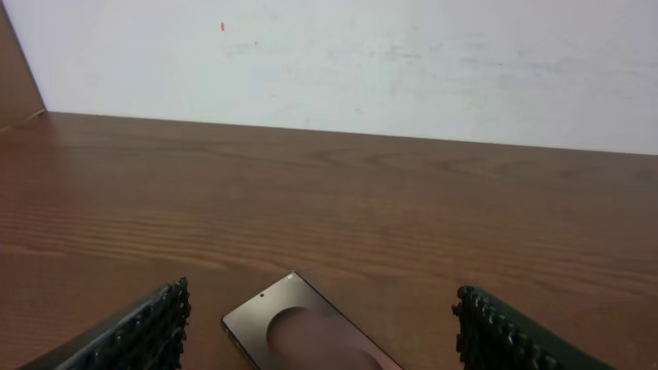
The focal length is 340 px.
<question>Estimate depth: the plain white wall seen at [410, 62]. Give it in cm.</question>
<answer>It's 54.7 centimeters away.</answer>
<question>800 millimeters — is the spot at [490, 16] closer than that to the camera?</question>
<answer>yes</answer>
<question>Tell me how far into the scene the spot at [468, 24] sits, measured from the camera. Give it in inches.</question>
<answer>Around 20.3 inches.</answer>
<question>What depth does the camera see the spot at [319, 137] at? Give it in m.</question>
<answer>Roughly 0.592 meters.</answer>
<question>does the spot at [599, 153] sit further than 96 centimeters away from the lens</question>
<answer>no</answer>
